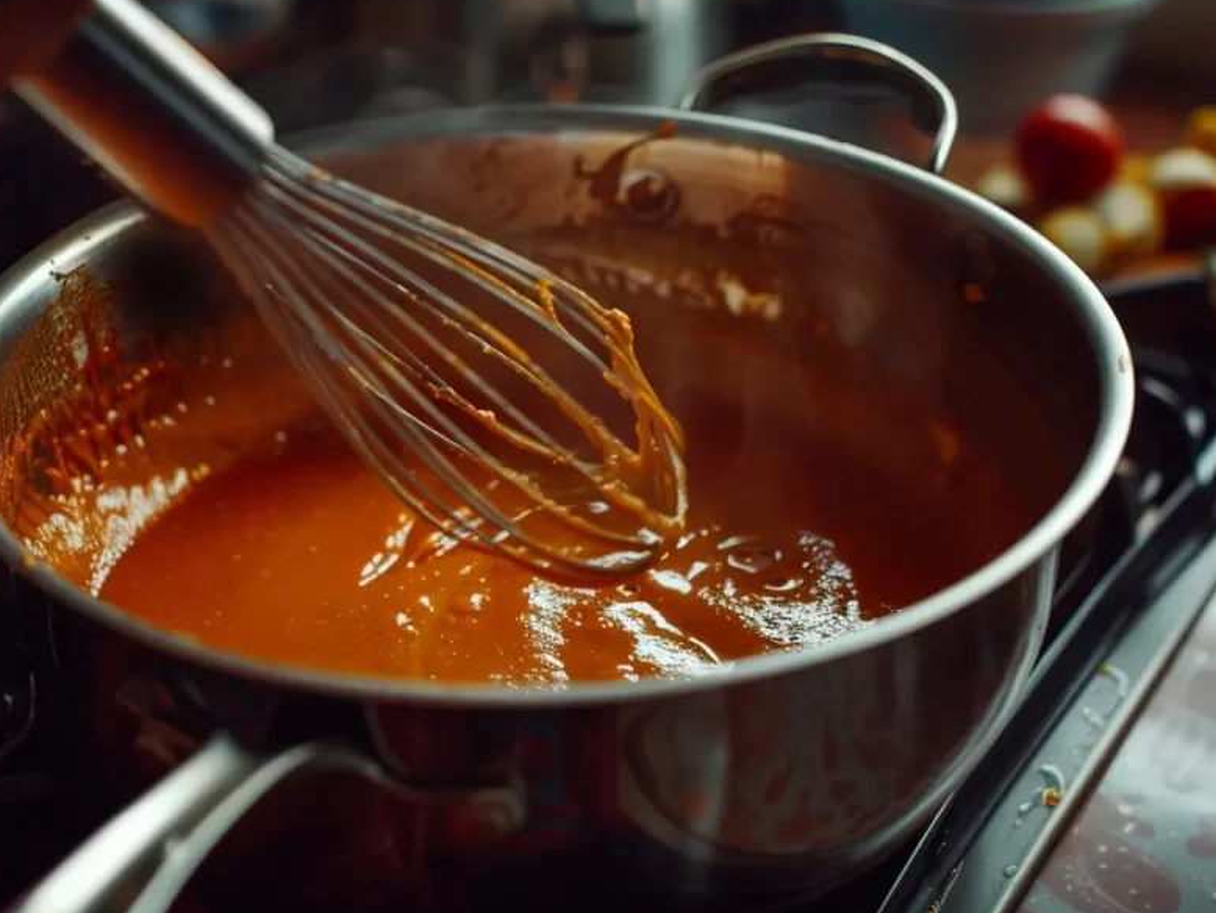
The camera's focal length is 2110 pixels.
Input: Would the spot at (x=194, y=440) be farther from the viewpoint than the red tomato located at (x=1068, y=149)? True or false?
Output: false
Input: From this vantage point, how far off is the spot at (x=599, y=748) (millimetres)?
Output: 415 millimeters
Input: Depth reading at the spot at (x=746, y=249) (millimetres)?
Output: 633 millimeters
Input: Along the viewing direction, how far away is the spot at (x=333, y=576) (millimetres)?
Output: 596 millimeters
